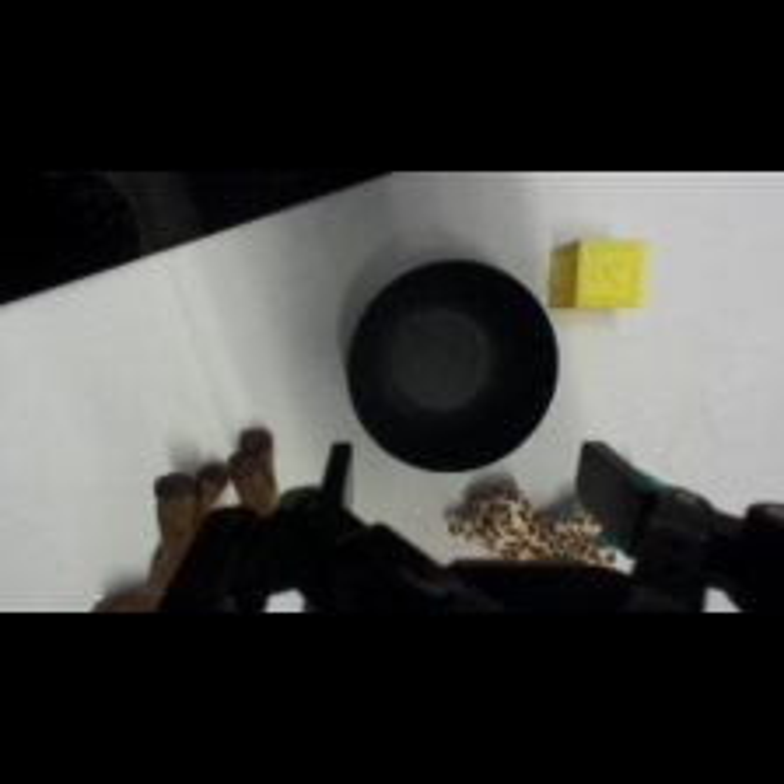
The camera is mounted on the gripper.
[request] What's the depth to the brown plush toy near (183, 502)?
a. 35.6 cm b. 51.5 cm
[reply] a. 35.6 cm
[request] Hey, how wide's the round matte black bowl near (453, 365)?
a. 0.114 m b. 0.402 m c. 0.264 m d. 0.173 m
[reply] d. 0.173 m
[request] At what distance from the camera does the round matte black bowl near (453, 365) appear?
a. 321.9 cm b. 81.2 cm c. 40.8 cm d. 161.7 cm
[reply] c. 40.8 cm
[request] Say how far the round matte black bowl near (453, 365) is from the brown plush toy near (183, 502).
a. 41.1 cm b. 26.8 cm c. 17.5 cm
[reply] b. 26.8 cm
